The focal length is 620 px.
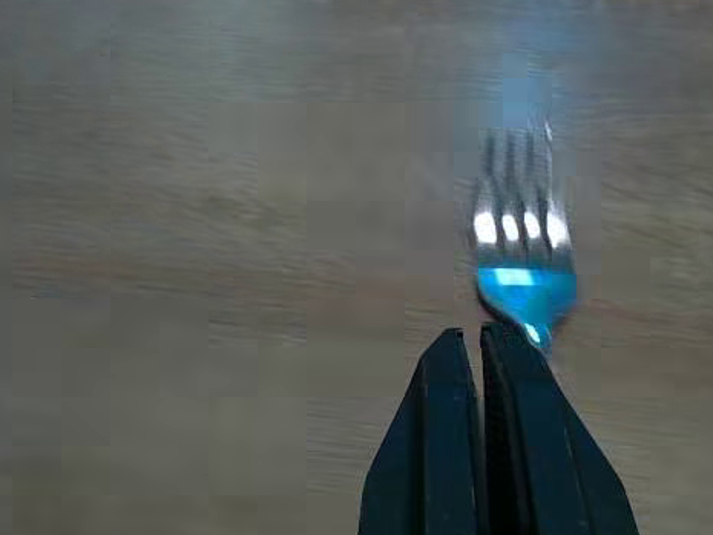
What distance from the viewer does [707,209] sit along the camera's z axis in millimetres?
137

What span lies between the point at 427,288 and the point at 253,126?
6.4cm

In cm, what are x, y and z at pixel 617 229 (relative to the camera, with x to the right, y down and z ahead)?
(5.8, -0.8, 13.5)

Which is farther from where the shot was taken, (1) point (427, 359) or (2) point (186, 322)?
(2) point (186, 322)

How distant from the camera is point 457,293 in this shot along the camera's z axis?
0.129m

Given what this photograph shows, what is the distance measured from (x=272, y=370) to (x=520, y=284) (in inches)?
2.08

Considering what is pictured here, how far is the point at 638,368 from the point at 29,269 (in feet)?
0.421

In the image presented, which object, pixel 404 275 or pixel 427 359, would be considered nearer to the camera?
pixel 427 359

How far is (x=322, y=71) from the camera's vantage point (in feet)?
0.563

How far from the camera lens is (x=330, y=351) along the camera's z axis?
12.4 cm

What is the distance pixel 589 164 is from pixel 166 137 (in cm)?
10.4

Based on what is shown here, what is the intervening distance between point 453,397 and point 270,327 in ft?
0.206

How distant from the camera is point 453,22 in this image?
18.1 centimetres

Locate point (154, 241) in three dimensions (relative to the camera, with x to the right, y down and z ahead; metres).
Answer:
(-0.044, -0.006, 0.143)

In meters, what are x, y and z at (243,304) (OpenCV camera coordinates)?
(-0.023, 0.008, 0.132)

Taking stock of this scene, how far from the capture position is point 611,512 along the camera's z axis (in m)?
0.057

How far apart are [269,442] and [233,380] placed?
0.015 metres

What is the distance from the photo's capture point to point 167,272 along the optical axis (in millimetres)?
138

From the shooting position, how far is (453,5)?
0.609 feet

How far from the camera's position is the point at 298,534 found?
0.103 meters
